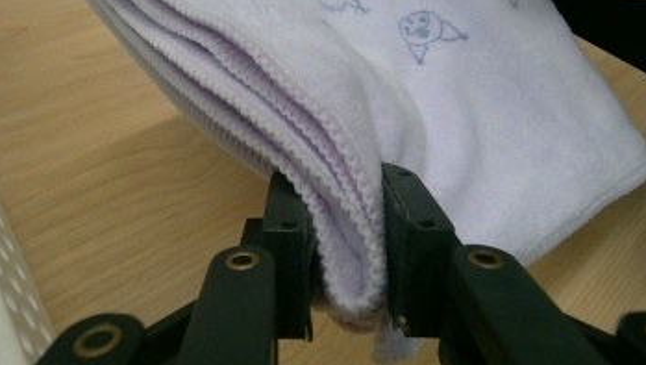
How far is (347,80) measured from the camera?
0.357 feet

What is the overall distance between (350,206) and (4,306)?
0.085 metres

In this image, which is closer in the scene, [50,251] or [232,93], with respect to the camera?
[232,93]

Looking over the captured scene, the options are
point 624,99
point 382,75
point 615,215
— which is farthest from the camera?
point 624,99

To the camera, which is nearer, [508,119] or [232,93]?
[232,93]

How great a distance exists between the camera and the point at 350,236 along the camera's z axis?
0.297ft

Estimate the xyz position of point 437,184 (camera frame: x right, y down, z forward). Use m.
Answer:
(0.037, 0.001, 0.132)

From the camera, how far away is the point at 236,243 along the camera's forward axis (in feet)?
0.650

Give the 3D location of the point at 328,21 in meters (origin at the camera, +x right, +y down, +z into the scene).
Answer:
(0.002, -0.062, 0.154)

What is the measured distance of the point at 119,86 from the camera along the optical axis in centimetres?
25.0

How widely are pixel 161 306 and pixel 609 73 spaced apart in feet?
1.212

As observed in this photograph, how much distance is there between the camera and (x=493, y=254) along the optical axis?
0.242ft

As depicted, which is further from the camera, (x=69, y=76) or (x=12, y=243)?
(x=69, y=76)

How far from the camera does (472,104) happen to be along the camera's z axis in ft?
0.536

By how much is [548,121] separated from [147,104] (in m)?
0.217

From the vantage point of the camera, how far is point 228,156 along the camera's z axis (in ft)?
0.751

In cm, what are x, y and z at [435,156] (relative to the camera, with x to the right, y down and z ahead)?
(3.8, -0.9, 13.9)

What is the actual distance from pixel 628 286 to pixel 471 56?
0.485 feet

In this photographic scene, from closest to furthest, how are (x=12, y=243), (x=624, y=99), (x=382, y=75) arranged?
(x=382, y=75)
(x=12, y=243)
(x=624, y=99)

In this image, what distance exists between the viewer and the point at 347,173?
0.092 metres

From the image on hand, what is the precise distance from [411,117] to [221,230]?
0.114 m

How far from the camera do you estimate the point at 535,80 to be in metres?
0.176

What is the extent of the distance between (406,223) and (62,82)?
25.7 centimetres
